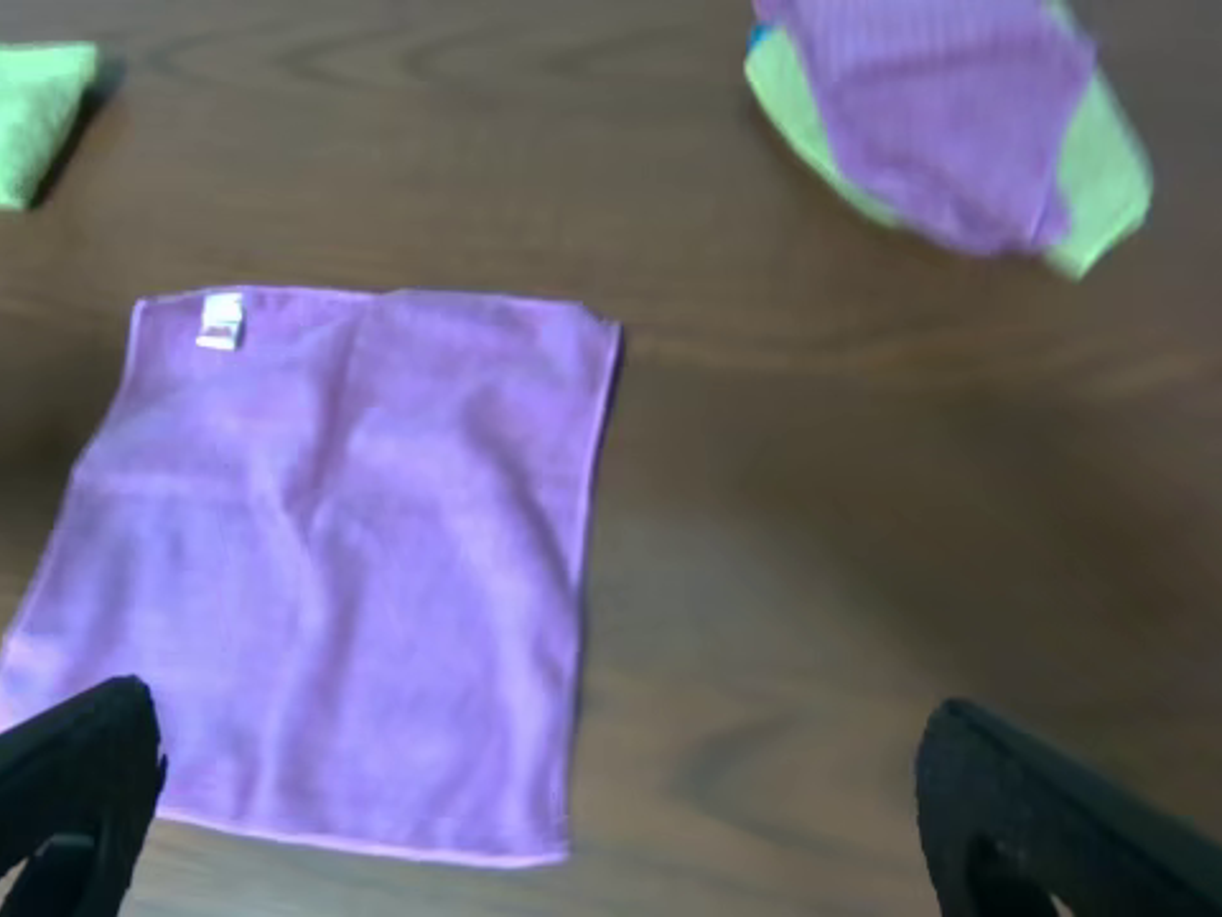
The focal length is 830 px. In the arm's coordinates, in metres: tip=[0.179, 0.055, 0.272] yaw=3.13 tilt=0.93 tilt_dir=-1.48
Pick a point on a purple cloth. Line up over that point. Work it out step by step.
Purple cloth: at (314, 556)
Spot straight below the gripper: (632, 859)
Error right in the picture ≈ -0.153 m
Error up in the picture ≈ 0.136 m
Picture right, in the arm's axes = (cos(yaw), sin(yaw)) = (cos(3.13), sin(3.13)) = (-1.000, 0.012)
Picture up, in the arm's axes = (-sin(yaw), cos(yaw)) = (-0.012, -1.000)
Move = error right * picture right + error up * picture up = -0.153 * (-1.000, 0.012) + 0.136 * (-0.012, -1.000) = (0.151, -0.138) m
Goal = tip + move = (0.179, 0.055) + (0.151, -0.138) = (0.330, -0.083) m
Distance to move = sqrt(0.151^2 + (-0.138)^2) = 0.205 m
Lined up already (within 0.02 m)? 0.205 >= 0.02, so no
